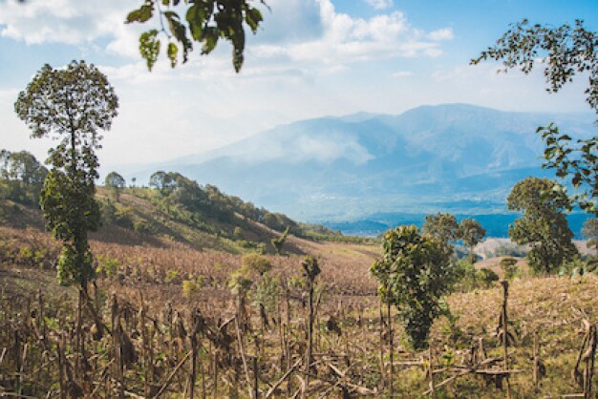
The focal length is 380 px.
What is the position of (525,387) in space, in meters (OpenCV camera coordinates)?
(3.65, 3.01, 6.14)

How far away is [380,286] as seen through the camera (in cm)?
940

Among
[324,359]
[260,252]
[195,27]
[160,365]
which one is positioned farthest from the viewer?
[260,252]

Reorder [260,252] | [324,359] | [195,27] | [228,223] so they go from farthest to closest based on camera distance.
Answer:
[228,223], [260,252], [324,359], [195,27]

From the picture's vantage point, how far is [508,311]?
10691 millimetres

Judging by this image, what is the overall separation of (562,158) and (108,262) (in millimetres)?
30530

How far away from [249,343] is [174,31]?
329 inches

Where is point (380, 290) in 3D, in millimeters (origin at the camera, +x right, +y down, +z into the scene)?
(1990, 2200, 9267)

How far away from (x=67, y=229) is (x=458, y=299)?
1500cm

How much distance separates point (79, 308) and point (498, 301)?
1195 cm

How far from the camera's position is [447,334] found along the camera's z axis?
32.4ft

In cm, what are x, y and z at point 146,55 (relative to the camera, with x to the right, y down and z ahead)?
(-85, -81, 213)

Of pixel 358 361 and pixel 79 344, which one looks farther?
pixel 358 361

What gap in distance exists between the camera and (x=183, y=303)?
2048 centimetres

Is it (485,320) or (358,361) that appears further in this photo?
(485,320)

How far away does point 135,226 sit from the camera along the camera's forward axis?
5514 centimetres

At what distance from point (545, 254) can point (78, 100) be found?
96.5ft

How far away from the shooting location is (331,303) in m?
24.8

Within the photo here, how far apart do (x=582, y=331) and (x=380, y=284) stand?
421 centimetres

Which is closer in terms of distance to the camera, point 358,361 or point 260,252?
point 358,361

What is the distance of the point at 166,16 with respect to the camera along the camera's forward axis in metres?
1.99

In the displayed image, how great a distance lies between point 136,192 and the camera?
77.7 metres

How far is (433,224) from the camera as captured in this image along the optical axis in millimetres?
37812
